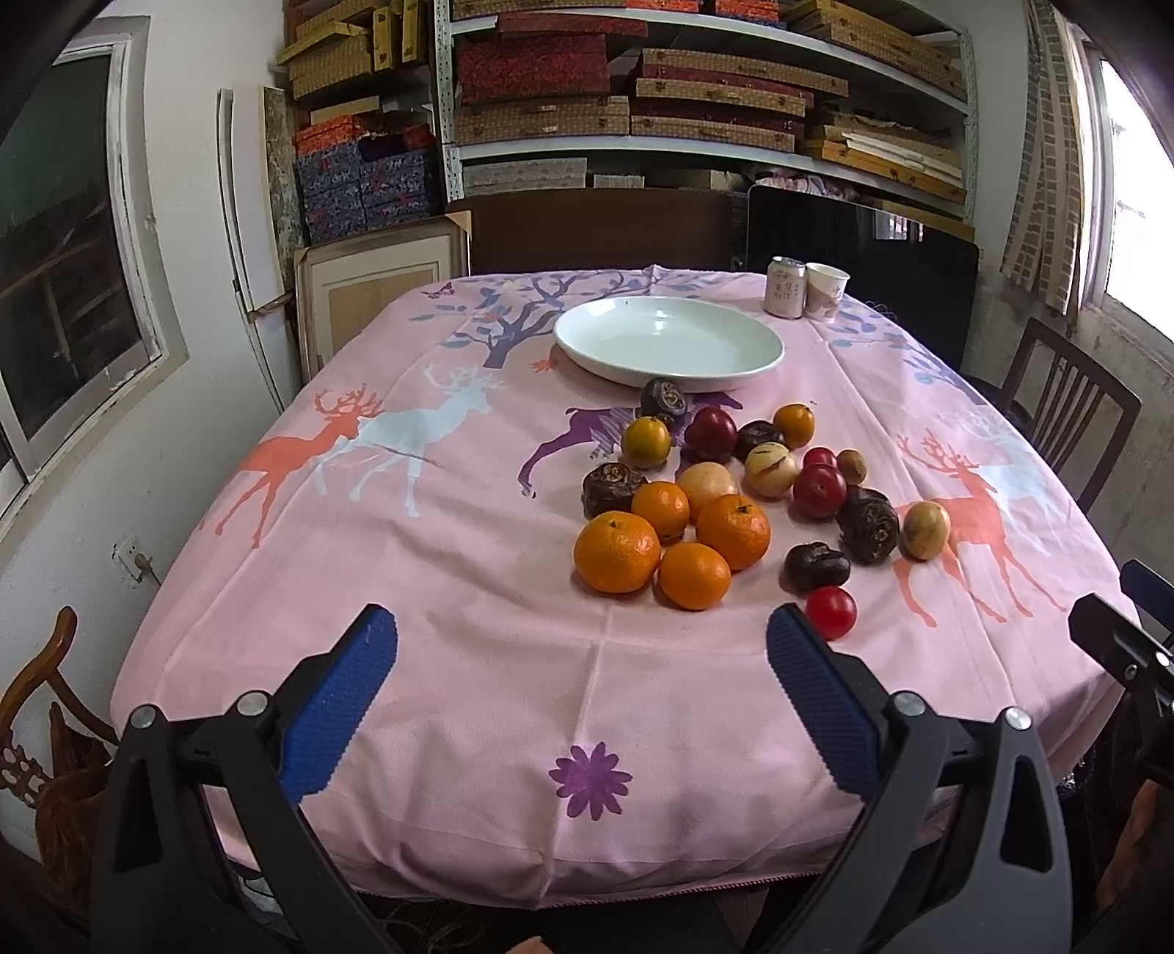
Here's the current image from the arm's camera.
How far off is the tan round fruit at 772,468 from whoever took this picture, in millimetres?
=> 296 millimetres
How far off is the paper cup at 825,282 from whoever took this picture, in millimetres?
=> 572 millimetres
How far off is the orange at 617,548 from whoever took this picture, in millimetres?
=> 235 millimetres
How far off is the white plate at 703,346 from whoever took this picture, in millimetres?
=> 515 millimetres
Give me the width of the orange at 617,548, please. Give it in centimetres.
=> 4.5 centimetres
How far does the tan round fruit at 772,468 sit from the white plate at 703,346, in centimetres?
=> 26.9 centimetres
